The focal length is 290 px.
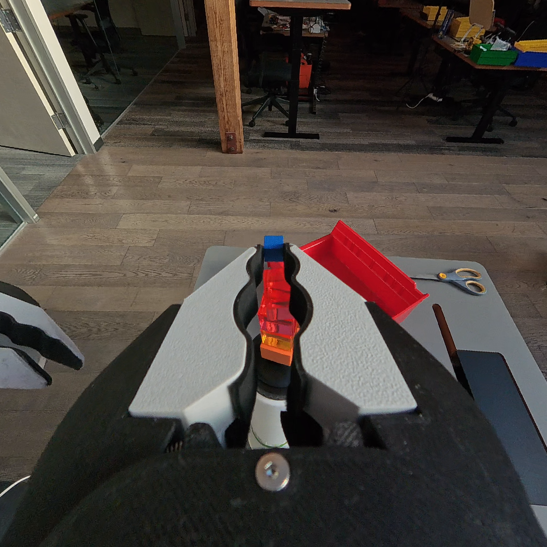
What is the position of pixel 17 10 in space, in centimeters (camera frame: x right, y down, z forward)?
(-165.9, -171.0, 188.0)

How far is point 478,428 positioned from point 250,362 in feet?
0.173

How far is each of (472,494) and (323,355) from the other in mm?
38

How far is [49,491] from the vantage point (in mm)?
52

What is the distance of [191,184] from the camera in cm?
232.5

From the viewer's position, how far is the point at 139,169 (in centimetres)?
245.7

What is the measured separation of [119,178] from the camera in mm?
2366

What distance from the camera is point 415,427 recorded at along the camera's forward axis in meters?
0.060

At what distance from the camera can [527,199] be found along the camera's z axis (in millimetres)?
2252

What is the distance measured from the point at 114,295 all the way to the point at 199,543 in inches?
70.65

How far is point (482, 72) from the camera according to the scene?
8.445 feet

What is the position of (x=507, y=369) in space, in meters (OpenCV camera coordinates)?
(0.479, 0.195, 0.578)

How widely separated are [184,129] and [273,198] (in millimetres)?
1512

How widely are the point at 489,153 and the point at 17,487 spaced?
3.704 metres

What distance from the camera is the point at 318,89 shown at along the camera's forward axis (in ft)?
12.517

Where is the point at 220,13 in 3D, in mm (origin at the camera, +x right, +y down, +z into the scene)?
(-352, -1736, 1904)

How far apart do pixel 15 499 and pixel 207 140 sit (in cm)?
294.5

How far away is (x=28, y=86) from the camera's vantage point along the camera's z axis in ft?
7.095
